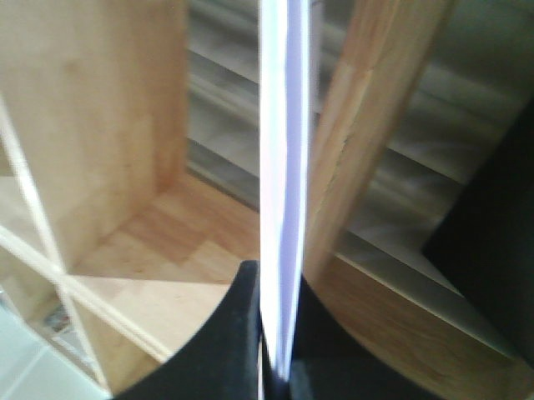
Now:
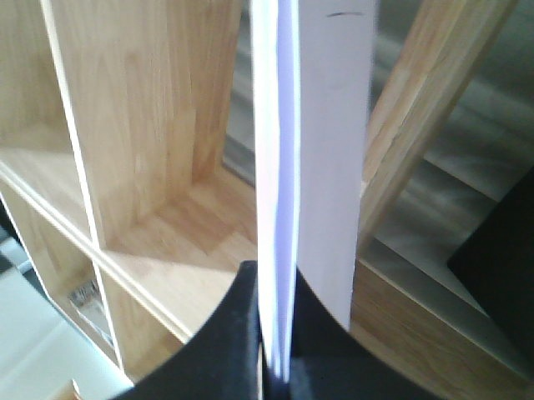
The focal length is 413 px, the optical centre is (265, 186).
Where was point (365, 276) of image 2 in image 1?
[342, 270]
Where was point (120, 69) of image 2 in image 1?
[61, 82]
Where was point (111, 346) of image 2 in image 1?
[93, 368]
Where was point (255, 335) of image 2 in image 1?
on the gripper
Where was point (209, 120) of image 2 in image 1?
[168, 127]
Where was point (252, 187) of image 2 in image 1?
[223, 192]
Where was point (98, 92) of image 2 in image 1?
[39, 108]
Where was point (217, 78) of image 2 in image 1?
[171, 83]
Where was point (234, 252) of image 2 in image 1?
[207, 261]
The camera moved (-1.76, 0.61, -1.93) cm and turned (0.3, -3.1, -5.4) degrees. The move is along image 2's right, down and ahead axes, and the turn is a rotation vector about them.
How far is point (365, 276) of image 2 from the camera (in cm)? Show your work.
Same point in image 1: (342, 270)
Lens distortion: small
With the camera's turn undone = (342, 270) rotated by (-0.3, 3.1, 5.4) degrees = (357, 281)
Parallax in x = 357 - 365 = -8 px, too small to triangulate
Depth by eye ≈ 74.1 cm
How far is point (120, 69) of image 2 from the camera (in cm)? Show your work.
Same point in image 1: (61, 82)
Lens distortion: small
With the camera's turn undone = (61, 82) rotated by (-0.3, 3.1, 5.4) degrees = (99, 70)
Parallax in x = 99 - 120 = -21 px
Pixels from centre = 99 - 265 = -166 px
Depth = (focal length · move right - pixels from centre · move ahead) / parallax = (413 · (-1.76) - (-166) · (-1.93)) / (-21) = (-726.88 - 320.38) / (-21) = -1047.26 / (-21) = 49.9 cm
